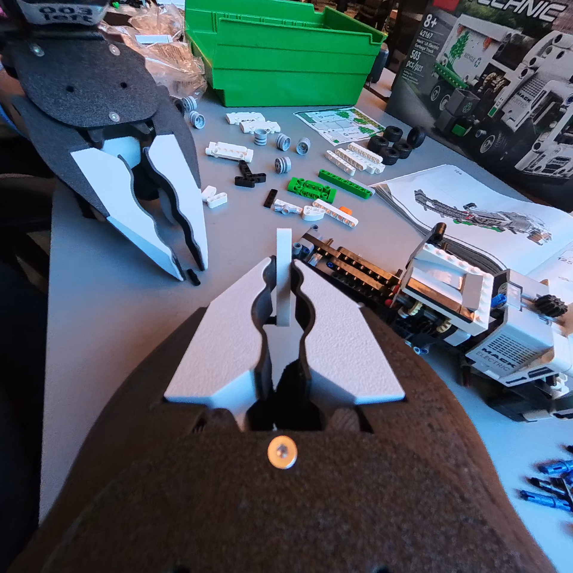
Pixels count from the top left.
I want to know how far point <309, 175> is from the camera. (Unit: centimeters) 31.5 centimeters
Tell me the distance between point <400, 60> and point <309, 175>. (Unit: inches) 67.5 inches
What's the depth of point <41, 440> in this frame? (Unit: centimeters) 13.2 centimeters
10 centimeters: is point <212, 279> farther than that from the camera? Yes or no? yes
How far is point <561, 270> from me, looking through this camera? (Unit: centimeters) 25.3 centimeters
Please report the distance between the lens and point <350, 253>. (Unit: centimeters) 21.1 centimeters
